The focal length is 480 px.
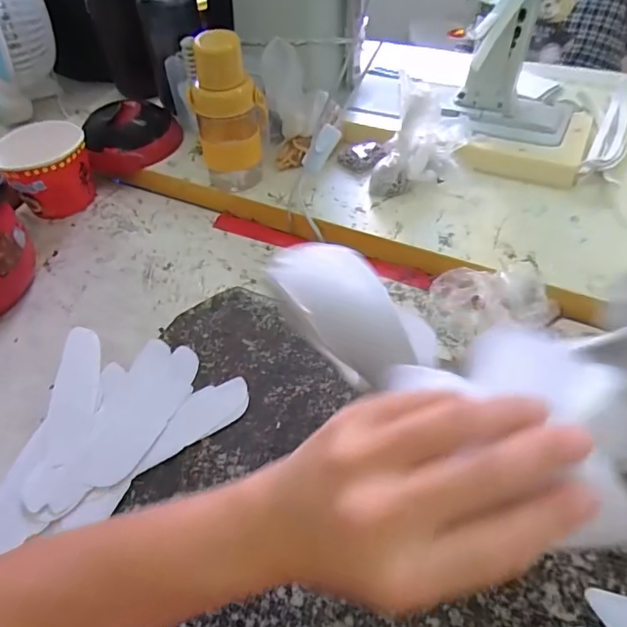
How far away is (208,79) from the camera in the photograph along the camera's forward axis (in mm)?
600

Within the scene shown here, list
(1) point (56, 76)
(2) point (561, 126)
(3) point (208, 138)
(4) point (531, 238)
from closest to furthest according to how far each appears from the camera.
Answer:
(4) point (531, 238)
(3) point (208, 138)
(2) point (561, 126)
(1) point (56, 76)

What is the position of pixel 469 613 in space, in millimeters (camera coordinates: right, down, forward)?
(112, 218, 342)

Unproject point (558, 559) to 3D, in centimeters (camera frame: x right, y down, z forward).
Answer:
(18.4, 18.8, 36.5)

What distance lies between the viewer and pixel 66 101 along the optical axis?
38.55 inches

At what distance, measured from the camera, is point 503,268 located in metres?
0.570

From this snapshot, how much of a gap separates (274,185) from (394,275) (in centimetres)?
22.7

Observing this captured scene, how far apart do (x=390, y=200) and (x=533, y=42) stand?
560 mm

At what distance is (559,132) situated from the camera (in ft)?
2.361

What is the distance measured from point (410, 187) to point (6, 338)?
549 millimetres

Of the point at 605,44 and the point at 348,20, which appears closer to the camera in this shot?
the point at 348,20

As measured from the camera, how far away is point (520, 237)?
0.606 metres

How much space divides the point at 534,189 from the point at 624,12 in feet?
1.726

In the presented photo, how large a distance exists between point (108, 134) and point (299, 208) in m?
0.342

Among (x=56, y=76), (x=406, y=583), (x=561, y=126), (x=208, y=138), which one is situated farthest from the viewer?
(x=56, y=76)

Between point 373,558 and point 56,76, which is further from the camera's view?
point 56,76

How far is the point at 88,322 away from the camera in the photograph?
559 mm

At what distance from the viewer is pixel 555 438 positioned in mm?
166

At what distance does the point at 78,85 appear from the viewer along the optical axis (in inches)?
39.40

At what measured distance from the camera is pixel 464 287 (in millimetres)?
544

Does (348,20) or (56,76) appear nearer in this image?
(348,20)

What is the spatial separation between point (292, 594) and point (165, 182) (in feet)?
1.981

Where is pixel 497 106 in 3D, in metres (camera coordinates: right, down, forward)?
(0.268, -0.301, 0.754)
